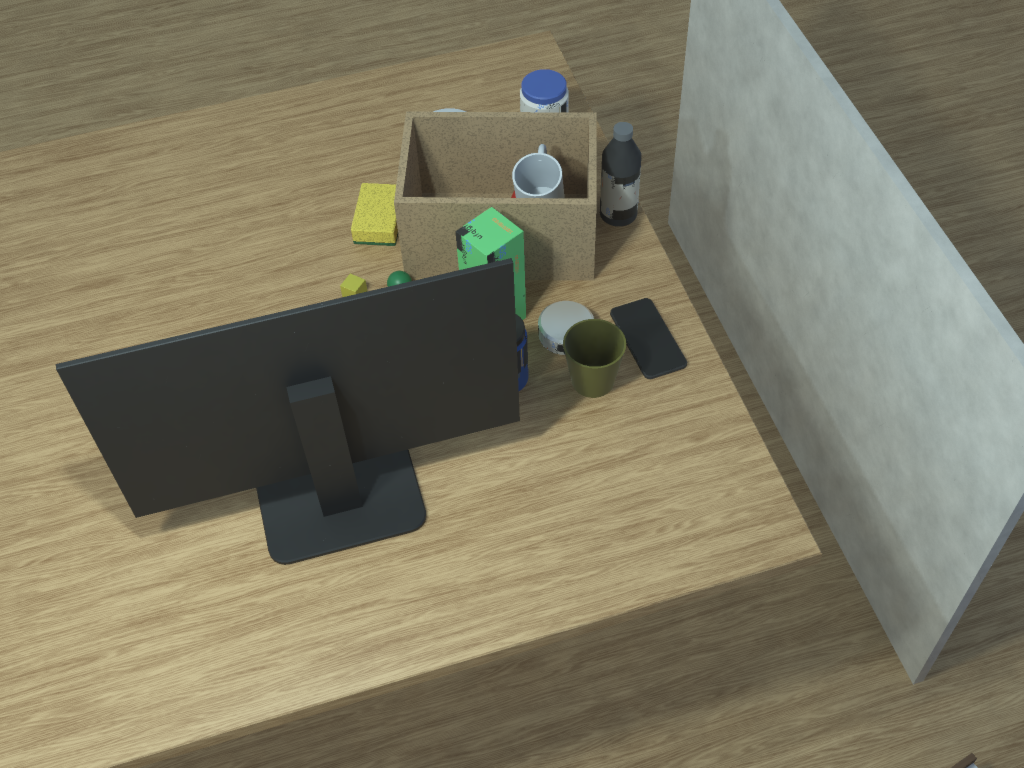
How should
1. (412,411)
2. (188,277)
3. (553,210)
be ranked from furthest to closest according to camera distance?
(188,277) → (553,210) → (412,411)

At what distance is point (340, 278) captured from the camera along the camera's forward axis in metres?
1.986

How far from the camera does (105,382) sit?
4.647 feet

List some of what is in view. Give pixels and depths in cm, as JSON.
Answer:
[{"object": "monitor", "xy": [309, 406], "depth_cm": 151.3}, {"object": "phone", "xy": [648, 338], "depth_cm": 188.5}]

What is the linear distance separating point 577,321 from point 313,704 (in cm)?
68.1

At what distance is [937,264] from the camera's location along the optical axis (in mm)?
1755

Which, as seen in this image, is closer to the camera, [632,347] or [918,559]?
[632,347]

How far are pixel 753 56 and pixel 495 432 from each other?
873 mm

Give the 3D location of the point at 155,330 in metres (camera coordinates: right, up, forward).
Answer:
(-0.554, 0.083, 1.933)

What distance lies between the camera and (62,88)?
3.241m

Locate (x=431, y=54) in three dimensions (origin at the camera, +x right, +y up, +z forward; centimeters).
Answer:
(-21.2, 86.8, 328.0)

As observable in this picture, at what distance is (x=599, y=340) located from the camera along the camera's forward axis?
6.005 feet

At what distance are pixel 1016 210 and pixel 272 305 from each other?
182.7 centimetres

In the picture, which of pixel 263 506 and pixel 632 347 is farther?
pixel 632 347

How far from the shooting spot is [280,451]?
5.292 feet

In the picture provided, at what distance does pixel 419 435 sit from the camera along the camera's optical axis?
5.487 ft

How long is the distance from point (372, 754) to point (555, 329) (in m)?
0.844

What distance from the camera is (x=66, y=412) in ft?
6.052
